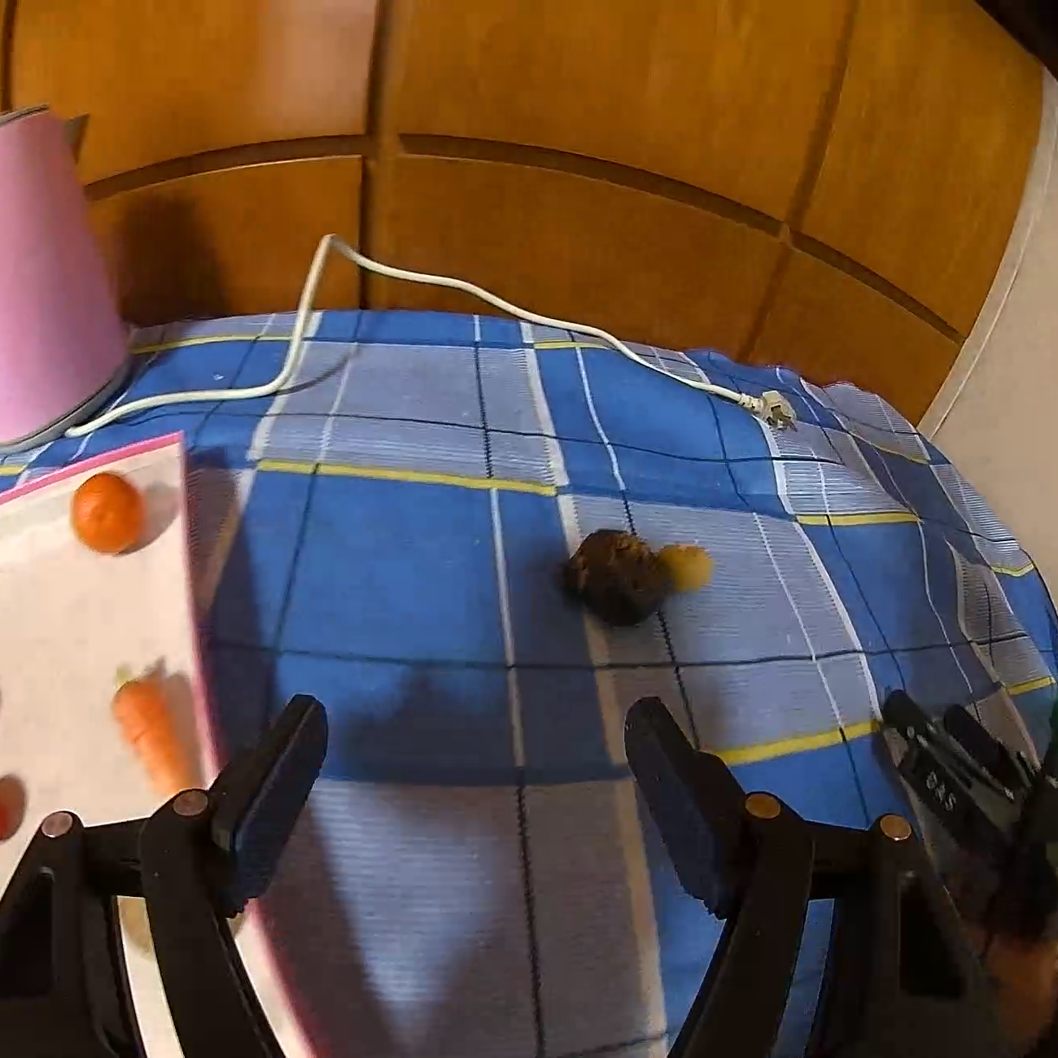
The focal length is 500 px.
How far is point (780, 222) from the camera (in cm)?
33.0
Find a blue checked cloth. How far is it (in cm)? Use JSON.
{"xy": [476, 887], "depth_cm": 14.4}
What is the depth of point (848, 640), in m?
0.23
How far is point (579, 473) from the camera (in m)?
0.29
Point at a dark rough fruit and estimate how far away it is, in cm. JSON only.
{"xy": [616, 574], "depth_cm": 21.3}
